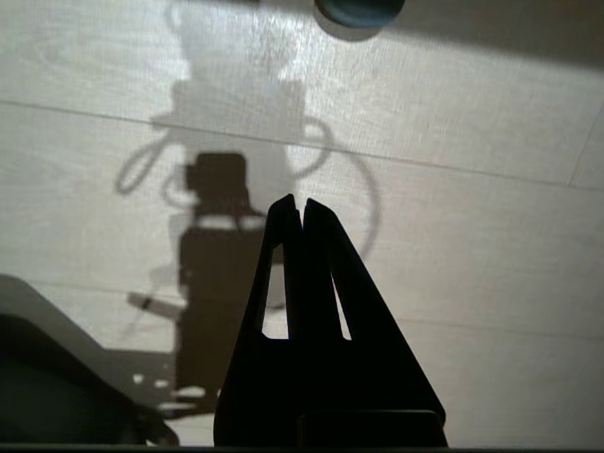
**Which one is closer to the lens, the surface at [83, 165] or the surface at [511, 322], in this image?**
surface at [83, 165]

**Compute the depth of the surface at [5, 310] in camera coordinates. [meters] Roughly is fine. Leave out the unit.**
0.45

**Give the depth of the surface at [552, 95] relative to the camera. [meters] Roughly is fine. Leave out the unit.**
0.45

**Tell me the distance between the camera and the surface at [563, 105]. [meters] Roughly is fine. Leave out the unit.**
0.45

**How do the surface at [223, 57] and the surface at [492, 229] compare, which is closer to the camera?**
surface at [223, 57]

